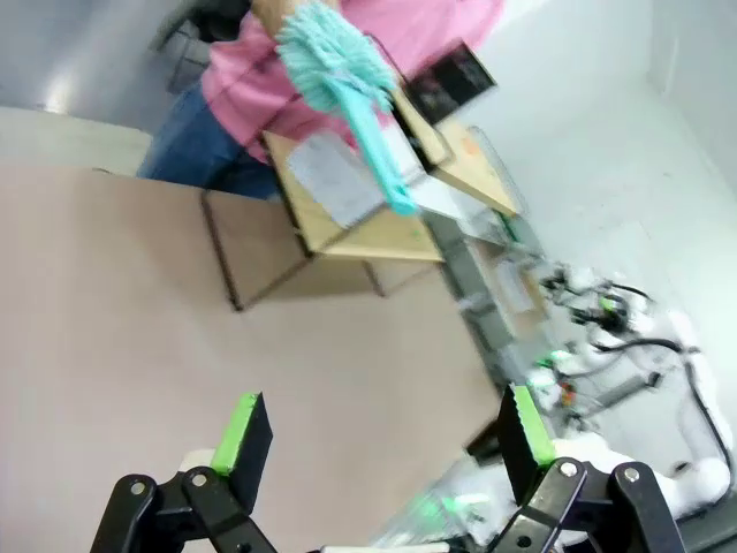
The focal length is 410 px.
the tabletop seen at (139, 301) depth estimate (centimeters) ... 44.9
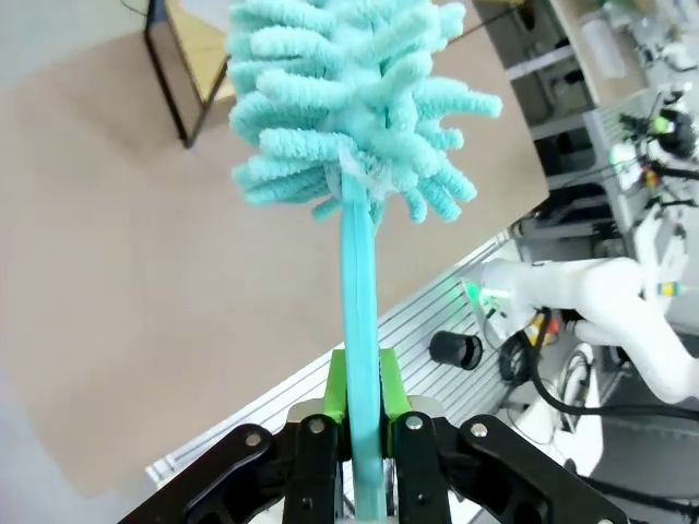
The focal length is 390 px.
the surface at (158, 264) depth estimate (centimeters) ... 49.8
